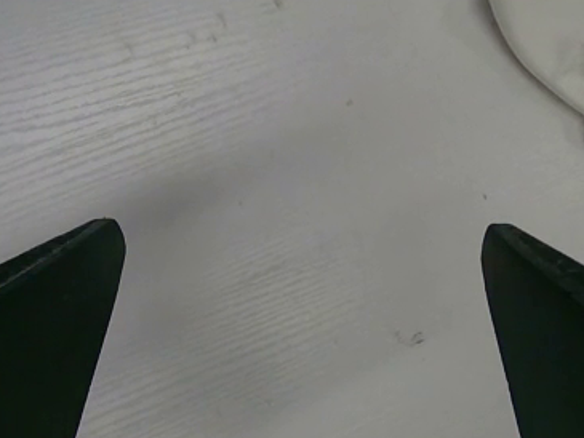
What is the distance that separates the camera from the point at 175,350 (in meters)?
0.307

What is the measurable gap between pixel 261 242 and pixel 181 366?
0.231 feet

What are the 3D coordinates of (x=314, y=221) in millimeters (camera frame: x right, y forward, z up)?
(12, 318, -1)

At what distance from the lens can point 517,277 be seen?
12.3 centimetres

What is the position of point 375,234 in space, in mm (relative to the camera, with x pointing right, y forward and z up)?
(44, 326, -8)

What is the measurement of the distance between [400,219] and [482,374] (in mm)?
100

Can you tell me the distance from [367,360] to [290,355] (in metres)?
0.041

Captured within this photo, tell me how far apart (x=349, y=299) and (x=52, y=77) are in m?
0.179

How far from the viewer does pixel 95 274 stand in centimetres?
14.0

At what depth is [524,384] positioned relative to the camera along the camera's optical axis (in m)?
0.122

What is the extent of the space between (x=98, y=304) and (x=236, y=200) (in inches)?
6.64

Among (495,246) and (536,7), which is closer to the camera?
(495,246)

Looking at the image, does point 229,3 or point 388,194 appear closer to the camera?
point 229,3

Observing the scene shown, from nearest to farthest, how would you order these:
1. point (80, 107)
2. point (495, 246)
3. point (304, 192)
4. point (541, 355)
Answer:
point (541, 355) < point (495, 246) < point (80, 107) < point (304, 192)

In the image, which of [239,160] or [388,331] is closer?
[239,160]

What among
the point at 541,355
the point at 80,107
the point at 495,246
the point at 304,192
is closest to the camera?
the point at 541,355

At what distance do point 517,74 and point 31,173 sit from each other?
0.256 m

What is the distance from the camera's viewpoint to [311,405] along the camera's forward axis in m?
0.326

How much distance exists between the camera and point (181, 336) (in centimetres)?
30.8

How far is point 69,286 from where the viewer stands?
0.126 metres

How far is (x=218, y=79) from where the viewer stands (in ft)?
0.985

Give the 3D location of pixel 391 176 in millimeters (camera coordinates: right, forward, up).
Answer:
(52, 325, 22)

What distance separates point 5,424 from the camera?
10.3 cm
